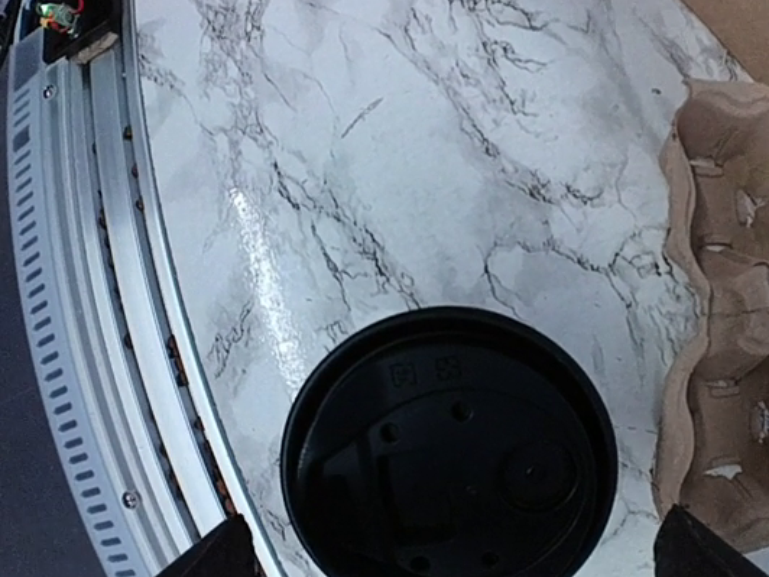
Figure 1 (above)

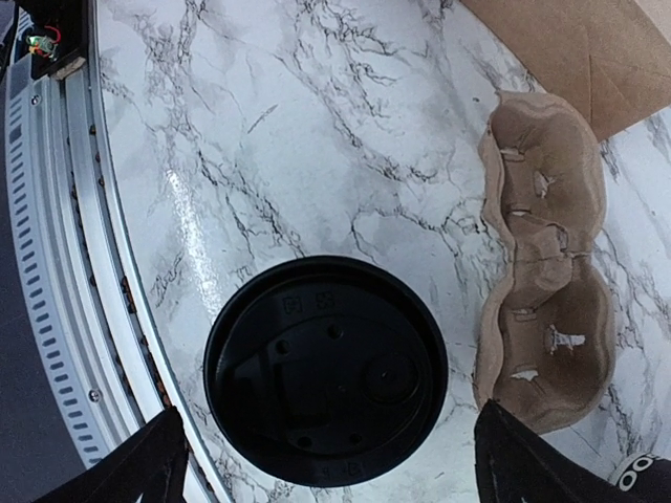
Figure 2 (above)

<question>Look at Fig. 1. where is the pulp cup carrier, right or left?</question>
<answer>right</answer>
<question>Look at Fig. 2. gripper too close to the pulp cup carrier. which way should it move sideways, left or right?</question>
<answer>left</answer>
